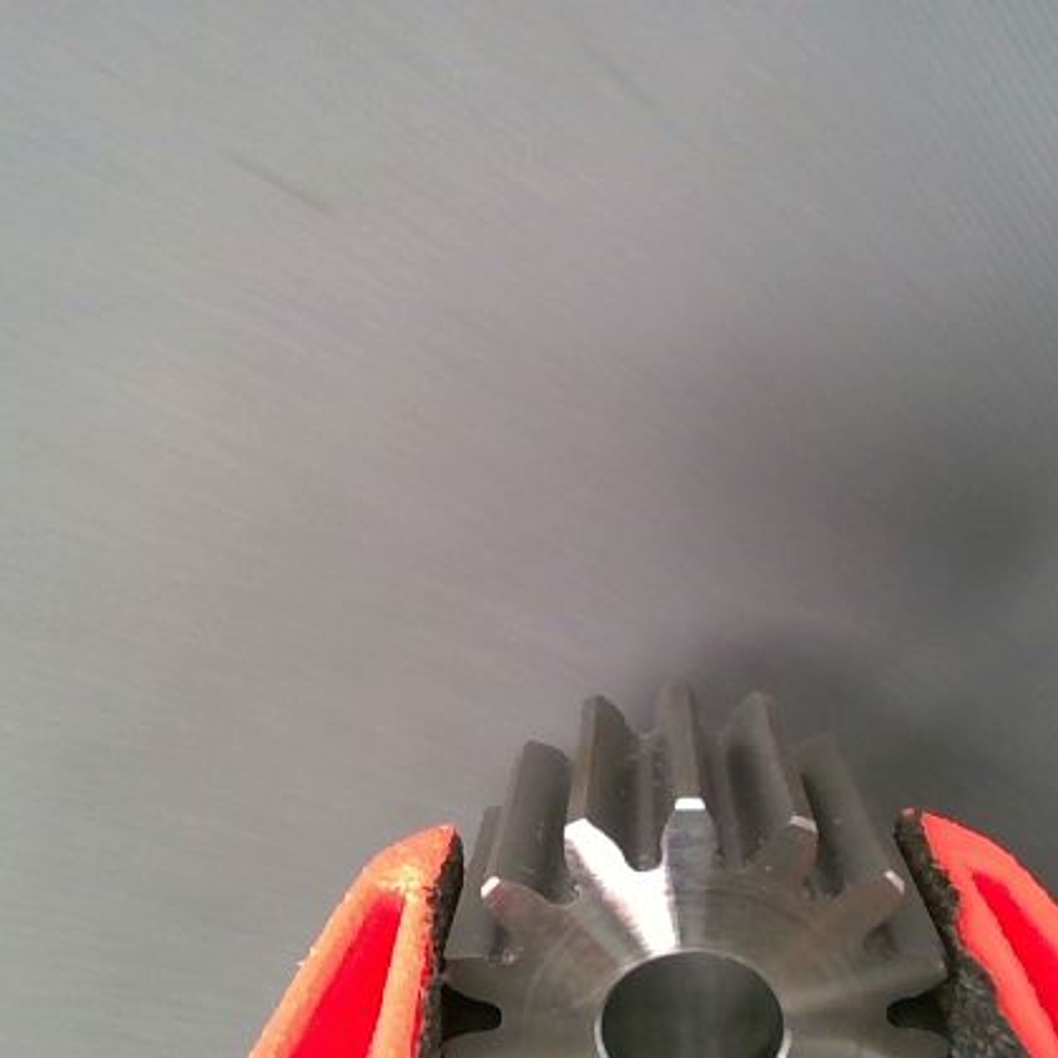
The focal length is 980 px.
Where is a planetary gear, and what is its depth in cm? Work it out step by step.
Pixel: (691, 991)
Opposite edges: (447, 951), (938, 940)
Apparent span = √((938 − 447)² + (951 − 940)²) = 491 px
Actual span ≈ 3.9 cm
Distance from the camera = focal length × actual span / apparent span = 980 × 3.9 / 491 = 7.8 cm
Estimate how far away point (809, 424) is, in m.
0.12
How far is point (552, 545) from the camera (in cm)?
12.5
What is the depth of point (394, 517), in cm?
12.5
